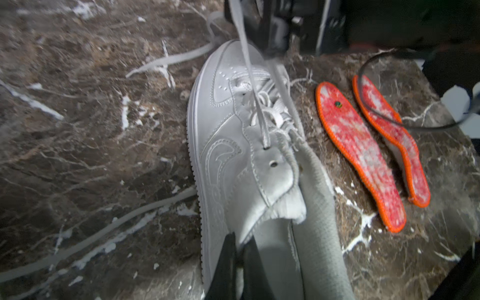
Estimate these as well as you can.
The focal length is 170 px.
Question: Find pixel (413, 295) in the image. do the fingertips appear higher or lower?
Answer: Higher.

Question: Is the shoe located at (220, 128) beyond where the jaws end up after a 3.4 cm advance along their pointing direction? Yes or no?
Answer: Yes.

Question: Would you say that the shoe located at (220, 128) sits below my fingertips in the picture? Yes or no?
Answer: No.

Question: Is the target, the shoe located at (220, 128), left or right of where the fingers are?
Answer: Left.

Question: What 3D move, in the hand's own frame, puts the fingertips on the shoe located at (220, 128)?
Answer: 1.2 cm left; 3.8 cm up; 6.5 cm forward.

